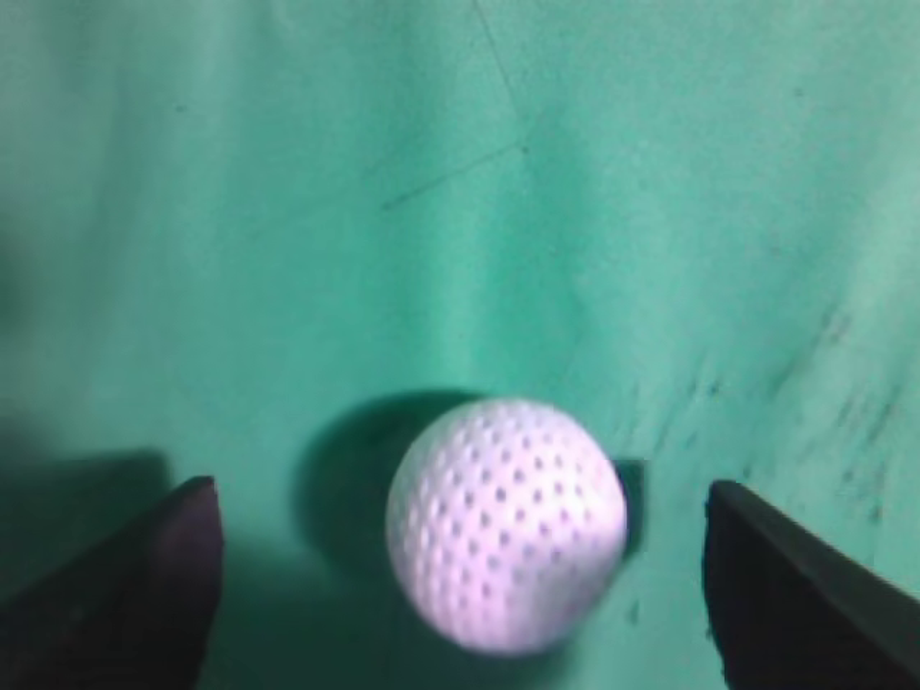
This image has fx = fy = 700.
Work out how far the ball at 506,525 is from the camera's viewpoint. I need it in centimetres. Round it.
Close to 11 cm.

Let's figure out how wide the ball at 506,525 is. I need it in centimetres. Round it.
4 cm, roughly.

